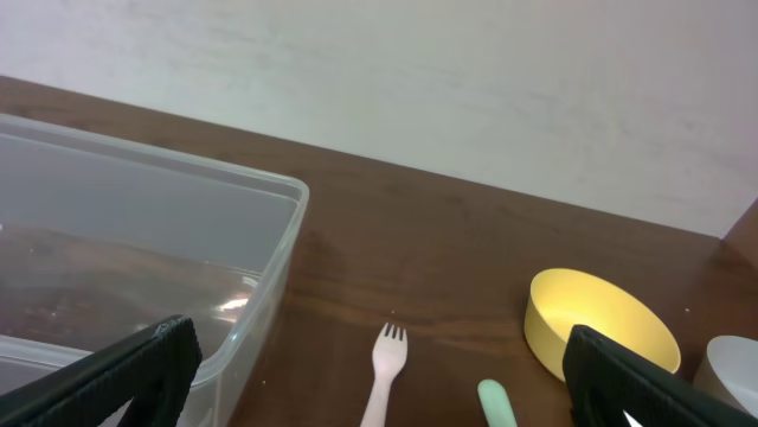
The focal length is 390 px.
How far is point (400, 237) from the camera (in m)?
0.440
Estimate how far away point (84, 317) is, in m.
0.271
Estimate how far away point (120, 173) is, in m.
0.292
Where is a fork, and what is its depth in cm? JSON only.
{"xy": [391, 348], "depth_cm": 29.6}
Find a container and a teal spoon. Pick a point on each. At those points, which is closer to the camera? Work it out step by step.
Container: at (575, 298), depth ≈ 36.5 cm
Teal spoon: at (495, 403), depth ≈ 27.3 cm
Depths: 27.3 < 36.5
Closer to the camera: teal spoon
